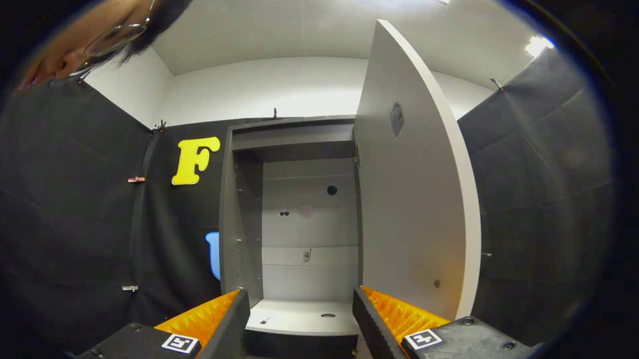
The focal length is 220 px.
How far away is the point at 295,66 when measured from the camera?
52.39 inches

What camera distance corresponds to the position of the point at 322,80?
1273 millimetres

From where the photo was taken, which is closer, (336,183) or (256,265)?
(256,265)

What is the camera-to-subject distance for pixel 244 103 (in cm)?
115.1

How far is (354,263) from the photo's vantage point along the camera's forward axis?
67.7cm

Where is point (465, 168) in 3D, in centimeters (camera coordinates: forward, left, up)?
(11.2, -9.4, 1.0)

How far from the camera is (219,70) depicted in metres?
1.273

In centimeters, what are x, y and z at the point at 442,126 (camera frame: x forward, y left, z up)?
(12.5, -8.6, 4.3)

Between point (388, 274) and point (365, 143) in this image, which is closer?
point (388, 274)

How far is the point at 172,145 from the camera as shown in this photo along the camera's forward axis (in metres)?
0.878

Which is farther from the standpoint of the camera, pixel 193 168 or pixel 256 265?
pixel 193 168

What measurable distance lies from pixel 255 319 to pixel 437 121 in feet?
2.016

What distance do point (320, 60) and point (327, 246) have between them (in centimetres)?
146.1

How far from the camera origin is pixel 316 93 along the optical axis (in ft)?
4.005

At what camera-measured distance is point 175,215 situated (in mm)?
782

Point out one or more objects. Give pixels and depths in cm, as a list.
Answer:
- open cabinet (303,216): 72.8 cm
- door (415,216): 17.8 cm

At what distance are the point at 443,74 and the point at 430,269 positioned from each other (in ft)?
6.227

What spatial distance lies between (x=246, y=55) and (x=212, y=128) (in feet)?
2.843
